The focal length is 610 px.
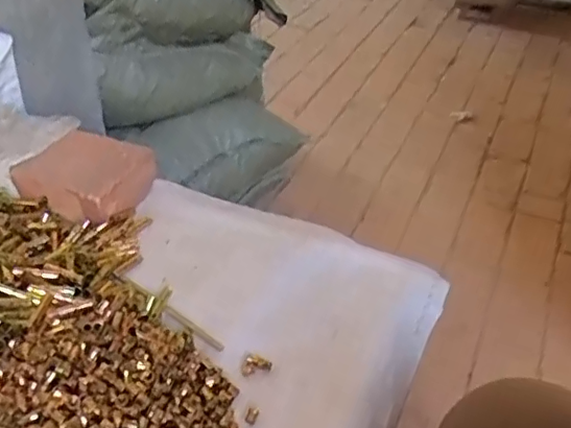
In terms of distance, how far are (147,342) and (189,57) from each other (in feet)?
2.192

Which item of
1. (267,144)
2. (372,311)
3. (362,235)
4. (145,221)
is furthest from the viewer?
(362,235)

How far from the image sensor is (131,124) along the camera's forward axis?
3.382 ft

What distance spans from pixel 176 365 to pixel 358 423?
156 mm

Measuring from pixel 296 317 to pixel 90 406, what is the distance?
0.206 metres

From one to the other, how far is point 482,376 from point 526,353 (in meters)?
0.098

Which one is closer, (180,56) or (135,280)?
(135,280)

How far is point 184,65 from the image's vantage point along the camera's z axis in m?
1.053

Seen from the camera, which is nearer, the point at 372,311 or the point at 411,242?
the point at 372,311

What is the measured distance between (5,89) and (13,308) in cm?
38.8

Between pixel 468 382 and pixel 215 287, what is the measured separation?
75.0 centimetres

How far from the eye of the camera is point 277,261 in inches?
24.08

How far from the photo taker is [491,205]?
1.480m

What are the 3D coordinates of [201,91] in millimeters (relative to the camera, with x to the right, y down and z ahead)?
(-154, -227, 1115)

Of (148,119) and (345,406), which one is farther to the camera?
(148,119)

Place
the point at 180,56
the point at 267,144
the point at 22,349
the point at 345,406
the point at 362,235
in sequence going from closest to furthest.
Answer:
the point at 22,349 → the point at 345,406 → the point at 180,56 → the point at 267,144 → the point at 362,235

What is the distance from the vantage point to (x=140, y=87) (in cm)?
100.3

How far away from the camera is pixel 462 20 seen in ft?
6.919

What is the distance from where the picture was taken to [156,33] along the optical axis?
972mm

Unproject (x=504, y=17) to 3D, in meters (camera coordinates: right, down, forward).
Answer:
(0.785, -0.705, 2.200)

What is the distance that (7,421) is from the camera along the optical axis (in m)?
0.407

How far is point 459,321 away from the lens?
1.310 meters

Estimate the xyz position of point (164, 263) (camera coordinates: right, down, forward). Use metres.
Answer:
(-0.125, 0.051, 0.622)
